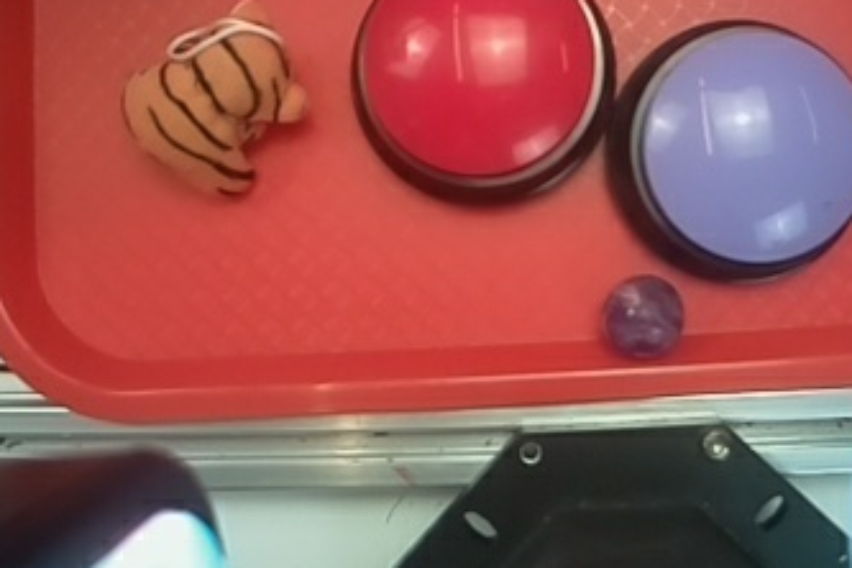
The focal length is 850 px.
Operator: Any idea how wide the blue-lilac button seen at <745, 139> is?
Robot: About 8 centimetres.
